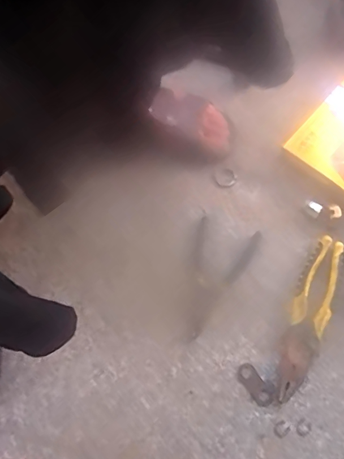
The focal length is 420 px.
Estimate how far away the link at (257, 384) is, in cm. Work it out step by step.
Endpoints: (239, 366), (272, 402)
Physical span ≈ 5.4 cm
Span in pixels = √((272 - 239)² + (402 - 366)²) = 49 px
Depth = focal length × physical span / span in pixels = 420 × 5.4 / 49 = 46.3 cm
